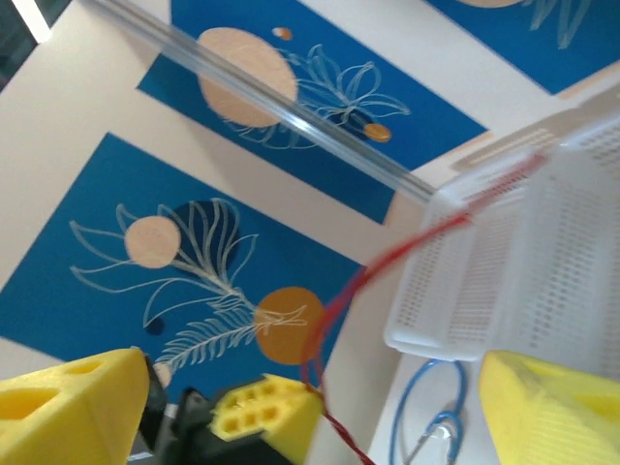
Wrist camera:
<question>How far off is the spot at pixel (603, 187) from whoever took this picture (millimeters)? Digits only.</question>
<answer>528</answer>
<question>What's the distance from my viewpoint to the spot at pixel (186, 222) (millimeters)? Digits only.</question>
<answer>771</answer>
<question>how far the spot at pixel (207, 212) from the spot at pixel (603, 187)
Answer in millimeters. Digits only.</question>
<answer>672</answer>
